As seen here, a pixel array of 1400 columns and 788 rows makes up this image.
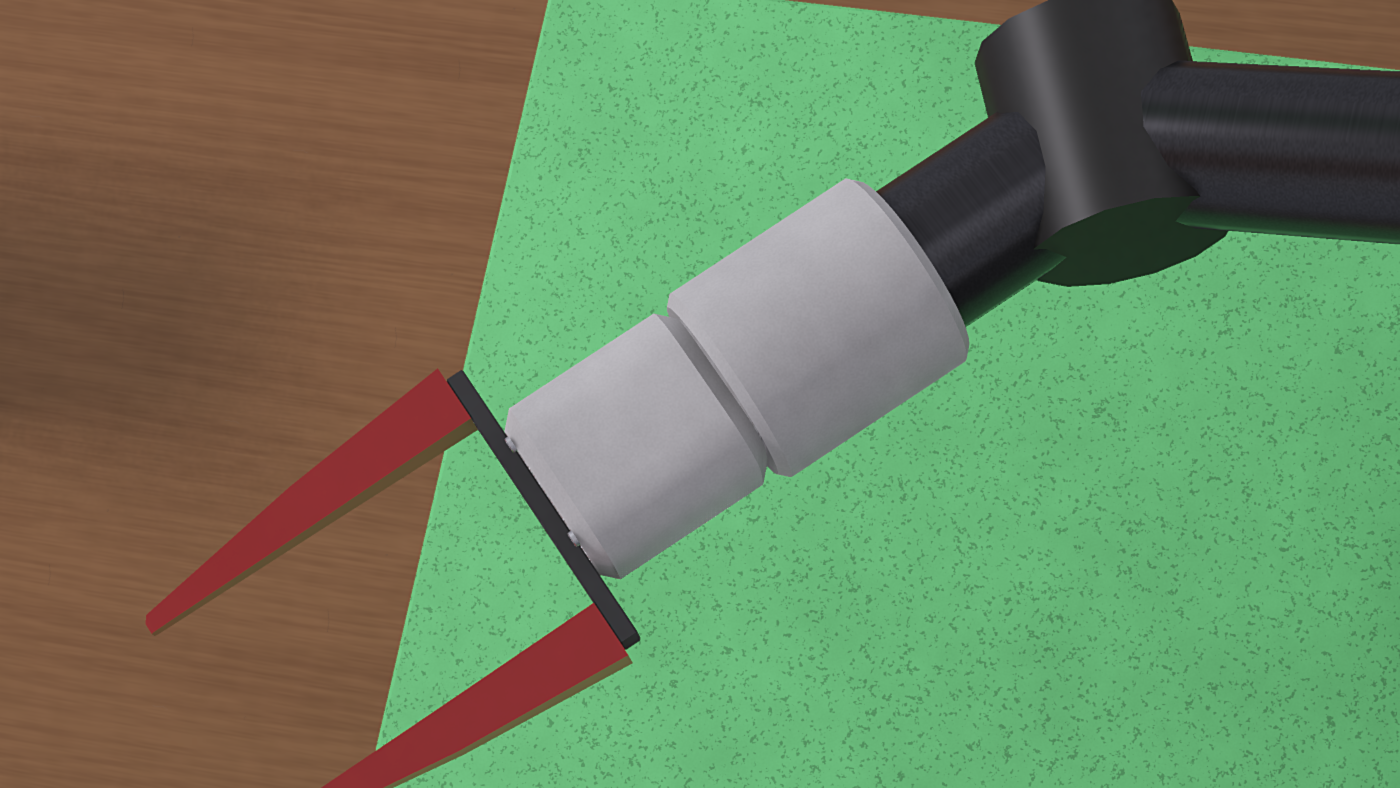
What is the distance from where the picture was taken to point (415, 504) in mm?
2157

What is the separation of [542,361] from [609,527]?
0.36 metres

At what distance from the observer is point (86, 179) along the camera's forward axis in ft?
7.49

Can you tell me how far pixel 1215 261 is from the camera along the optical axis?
1166 mm

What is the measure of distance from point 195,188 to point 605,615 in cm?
147.6

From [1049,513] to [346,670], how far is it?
106.8cm

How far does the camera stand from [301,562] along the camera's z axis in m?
2.16

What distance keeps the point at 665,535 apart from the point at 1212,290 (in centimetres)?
38.1

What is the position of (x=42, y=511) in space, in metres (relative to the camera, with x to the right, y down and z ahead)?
(-0.495, 0.088, 2.203)

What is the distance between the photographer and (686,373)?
2.793 ft

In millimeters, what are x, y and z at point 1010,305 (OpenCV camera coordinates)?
(124, -35, 1174)

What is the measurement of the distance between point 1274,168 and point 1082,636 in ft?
1.10

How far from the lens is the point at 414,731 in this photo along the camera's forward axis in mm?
852

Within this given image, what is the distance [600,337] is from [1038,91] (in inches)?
14.44

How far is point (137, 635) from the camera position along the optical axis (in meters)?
2.16

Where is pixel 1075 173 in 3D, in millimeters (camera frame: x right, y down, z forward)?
(109, -64, 854)

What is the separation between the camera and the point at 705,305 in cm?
85.3

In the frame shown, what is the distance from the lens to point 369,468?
2.856 ft
